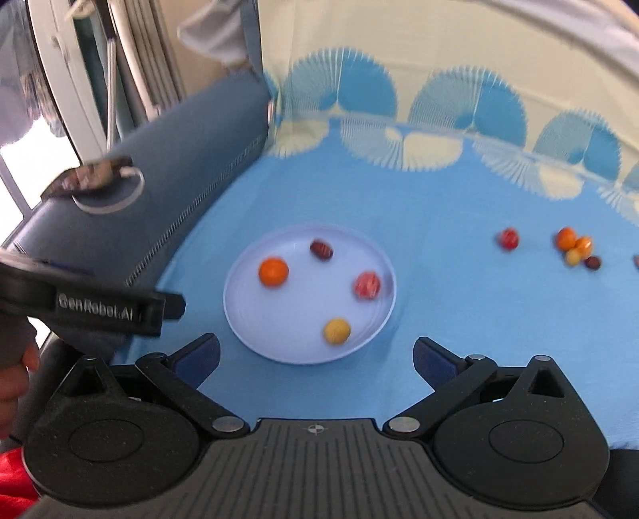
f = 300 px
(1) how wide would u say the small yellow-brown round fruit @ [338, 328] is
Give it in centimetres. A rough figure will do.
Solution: 3
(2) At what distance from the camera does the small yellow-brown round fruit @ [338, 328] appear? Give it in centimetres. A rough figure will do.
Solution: 30
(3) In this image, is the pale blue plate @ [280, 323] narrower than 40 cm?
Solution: Yes.
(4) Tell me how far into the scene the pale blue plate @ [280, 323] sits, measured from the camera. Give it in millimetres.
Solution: 326
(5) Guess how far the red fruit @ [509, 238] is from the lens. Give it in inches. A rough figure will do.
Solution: 14
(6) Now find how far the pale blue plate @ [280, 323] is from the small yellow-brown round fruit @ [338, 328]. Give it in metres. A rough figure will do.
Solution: 0.07
